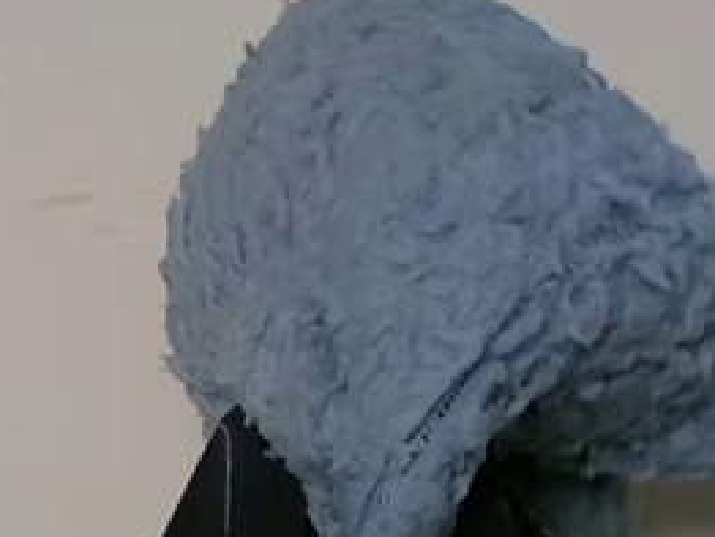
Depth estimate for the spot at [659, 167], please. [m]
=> 0.095 meters
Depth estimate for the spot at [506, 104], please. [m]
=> 0.094 meters
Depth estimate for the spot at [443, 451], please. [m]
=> 0.085 meters
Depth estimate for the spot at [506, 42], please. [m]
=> 0.099 meters
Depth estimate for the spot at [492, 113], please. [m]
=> 0.094 meters
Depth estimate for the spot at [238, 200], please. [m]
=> 0.102 meters
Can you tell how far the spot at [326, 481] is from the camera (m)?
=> 0.087 meters
